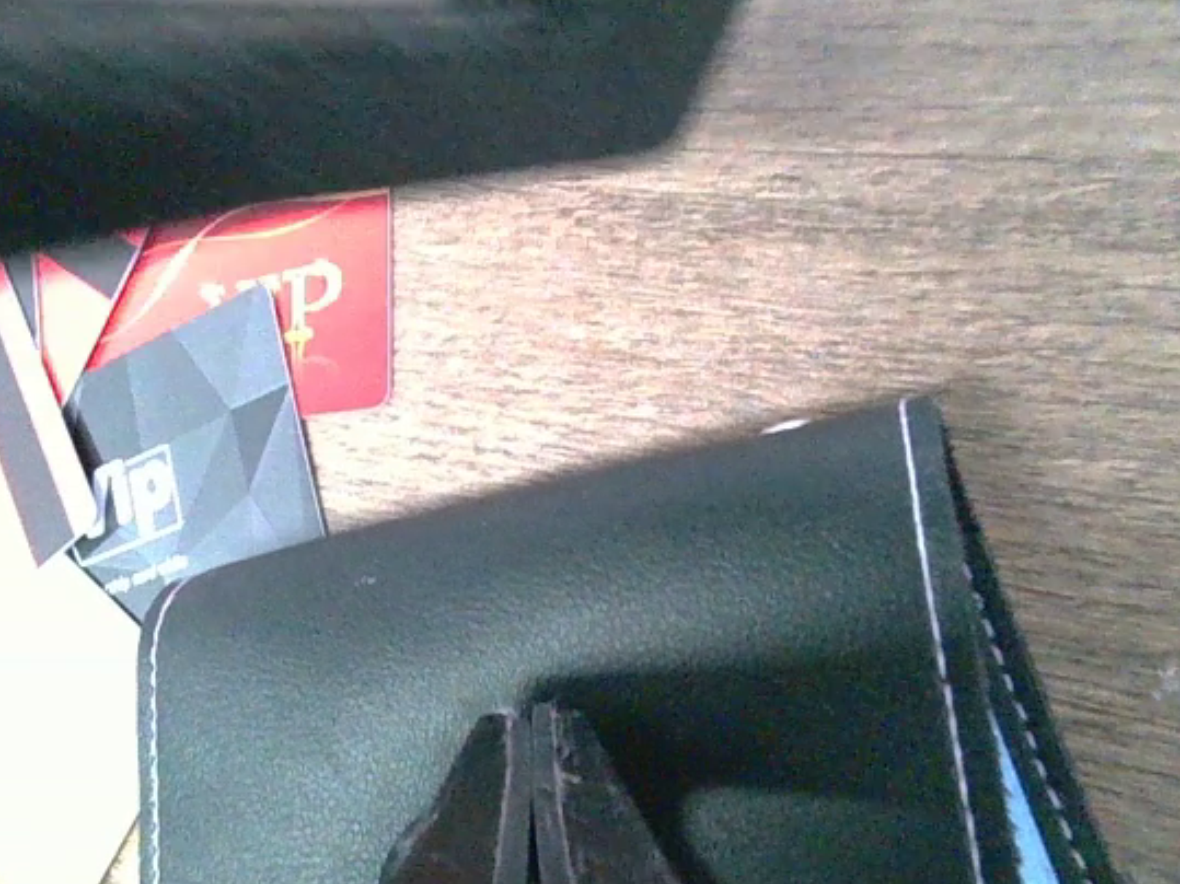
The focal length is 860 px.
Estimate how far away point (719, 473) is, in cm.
9.5
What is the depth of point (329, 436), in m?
0.135
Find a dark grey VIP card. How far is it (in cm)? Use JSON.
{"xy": [187, 425], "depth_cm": 14.6}
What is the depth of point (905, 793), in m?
0.082
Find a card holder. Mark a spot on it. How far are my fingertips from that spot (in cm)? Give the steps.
Where the fingertips would meet: pixel (531, 772), depth ~ 9.5 cm
Card holder: pixel (752, 607), depth ~ 8.9 cm
Forward = object depth - fingertip depth = 8.9 - 9.5 = -0.6 cm
Right of the fingertips ~ 2.3 cm
Down from the fingertips ~ -1.9 cm
Distance = sqrt(forward**2 + right**2 + down**2) = sqrt((-0.6)**2 + 2.3**2 + (-1.9)**2) = 3.0 cm
